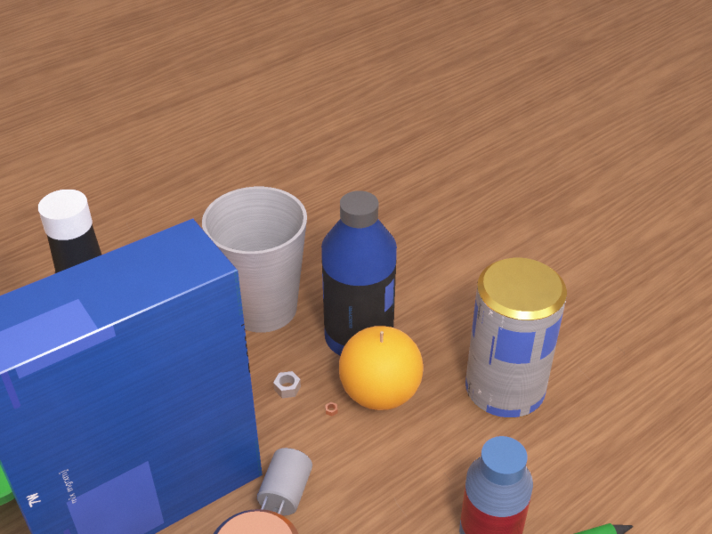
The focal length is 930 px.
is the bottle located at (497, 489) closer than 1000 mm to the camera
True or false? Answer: True
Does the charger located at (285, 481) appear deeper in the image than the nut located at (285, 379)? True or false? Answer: False
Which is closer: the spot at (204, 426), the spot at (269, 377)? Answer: The spot at (204, 426)
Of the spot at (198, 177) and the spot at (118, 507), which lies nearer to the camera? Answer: The spot at (118, 507)
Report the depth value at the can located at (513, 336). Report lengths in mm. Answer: 681 mm
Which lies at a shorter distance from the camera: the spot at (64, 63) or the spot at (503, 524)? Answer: The spot at (503, 524)
